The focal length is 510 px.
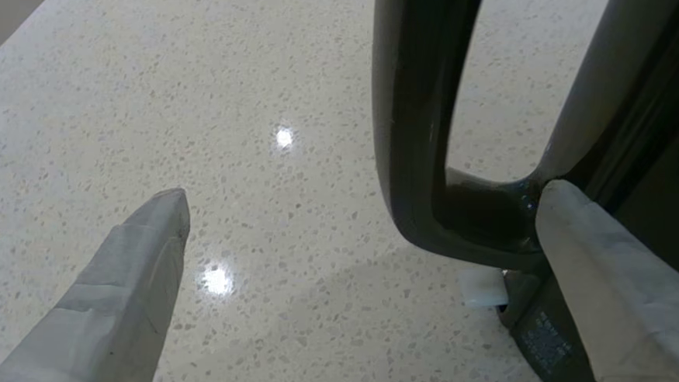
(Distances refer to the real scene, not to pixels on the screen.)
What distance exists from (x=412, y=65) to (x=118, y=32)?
35.8 centimetres

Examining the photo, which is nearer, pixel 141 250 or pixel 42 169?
pixel 141 250

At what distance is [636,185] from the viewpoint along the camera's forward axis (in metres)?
0.141

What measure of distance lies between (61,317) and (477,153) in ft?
0.818

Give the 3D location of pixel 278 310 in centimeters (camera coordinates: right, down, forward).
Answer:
(-3.1, 6.1, 25.1)

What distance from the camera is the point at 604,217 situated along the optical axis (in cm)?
12.9

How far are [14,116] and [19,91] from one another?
0.090ft

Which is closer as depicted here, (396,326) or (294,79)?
(396,326)

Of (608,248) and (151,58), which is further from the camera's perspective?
(151,58)

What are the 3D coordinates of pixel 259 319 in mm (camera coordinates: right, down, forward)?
(-40, 65, 249)

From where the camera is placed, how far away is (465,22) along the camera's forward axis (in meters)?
0.110

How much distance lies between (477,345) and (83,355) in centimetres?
18.9

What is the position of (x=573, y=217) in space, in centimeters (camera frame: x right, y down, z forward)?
(5.9, 0.7, 13.1)

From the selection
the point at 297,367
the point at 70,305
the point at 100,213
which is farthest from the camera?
the point at 100,213

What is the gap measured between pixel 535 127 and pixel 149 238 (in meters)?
0.253

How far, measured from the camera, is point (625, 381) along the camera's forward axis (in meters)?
0.099

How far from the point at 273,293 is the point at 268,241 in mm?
32

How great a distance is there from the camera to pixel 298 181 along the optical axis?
0.298m

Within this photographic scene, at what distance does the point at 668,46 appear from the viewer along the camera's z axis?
116mm

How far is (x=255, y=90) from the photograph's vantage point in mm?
348

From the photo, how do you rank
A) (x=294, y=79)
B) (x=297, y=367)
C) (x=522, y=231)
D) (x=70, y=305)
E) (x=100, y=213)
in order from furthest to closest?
1. (x=294, y=79)
2. (x=100, y=213)
3. (x=297, y=367)
4. (x=522, y=231)
5. (x=70, y=305)

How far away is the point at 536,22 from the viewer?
364 mm

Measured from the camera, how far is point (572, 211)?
13.3 centimetres
